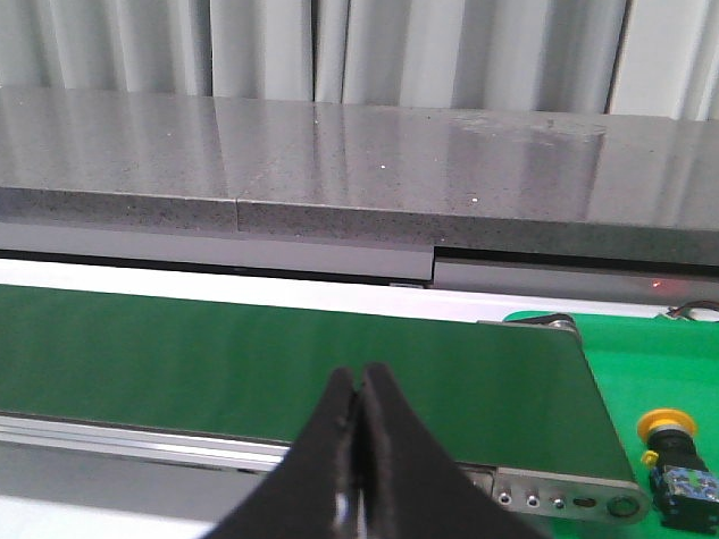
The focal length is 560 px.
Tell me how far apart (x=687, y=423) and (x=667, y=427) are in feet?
0.057

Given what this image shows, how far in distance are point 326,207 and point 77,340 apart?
11.23 inches

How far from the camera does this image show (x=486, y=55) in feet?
3.860

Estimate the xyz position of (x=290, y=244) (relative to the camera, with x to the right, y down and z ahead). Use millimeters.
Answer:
(-80, -29, 641)

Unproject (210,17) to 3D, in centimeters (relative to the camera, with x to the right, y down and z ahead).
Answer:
(-30.9, -52.4, 115.6)

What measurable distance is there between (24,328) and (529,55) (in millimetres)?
1029

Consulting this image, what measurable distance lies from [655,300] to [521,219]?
0.184 meters

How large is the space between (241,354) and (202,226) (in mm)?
273

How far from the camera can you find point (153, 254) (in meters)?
0.663

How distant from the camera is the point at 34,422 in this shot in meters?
0.339

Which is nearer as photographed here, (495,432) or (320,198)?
(495,432)

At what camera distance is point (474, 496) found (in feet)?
0.229

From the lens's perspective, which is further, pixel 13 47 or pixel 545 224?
pixel 13 47

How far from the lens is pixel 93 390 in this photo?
1.182 feet

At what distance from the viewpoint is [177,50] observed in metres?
1.203

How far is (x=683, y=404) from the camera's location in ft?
1.542

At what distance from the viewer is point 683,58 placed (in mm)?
1068

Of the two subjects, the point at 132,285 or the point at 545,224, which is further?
the point at 132,285

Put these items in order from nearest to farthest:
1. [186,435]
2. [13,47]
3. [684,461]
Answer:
1. [186,435]
2. [684,461]
3. [13,47]

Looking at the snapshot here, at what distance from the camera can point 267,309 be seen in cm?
45.4

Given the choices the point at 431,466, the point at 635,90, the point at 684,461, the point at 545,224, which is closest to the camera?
the point at 431,466

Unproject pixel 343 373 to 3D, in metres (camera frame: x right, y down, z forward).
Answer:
(-0.003, 0.020, 0.110)

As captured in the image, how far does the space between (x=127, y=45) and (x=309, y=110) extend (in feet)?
1.436
